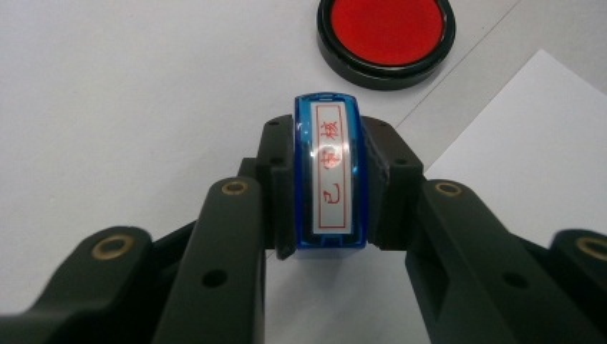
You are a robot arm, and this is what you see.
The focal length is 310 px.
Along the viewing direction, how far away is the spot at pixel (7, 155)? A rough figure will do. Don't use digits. One hundred forty-five millimetres
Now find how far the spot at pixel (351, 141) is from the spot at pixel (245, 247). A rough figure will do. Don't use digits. Fifty-five millimetres
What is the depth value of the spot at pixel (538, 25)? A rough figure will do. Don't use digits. One hundred sixty-seven millimetres
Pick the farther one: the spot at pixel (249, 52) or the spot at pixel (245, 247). The spot at pixel (249, 52)
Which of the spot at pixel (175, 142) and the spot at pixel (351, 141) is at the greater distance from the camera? The spot at pixel (175, 142)
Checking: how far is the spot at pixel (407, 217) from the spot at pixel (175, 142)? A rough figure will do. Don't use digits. One hundred eleven millimetres
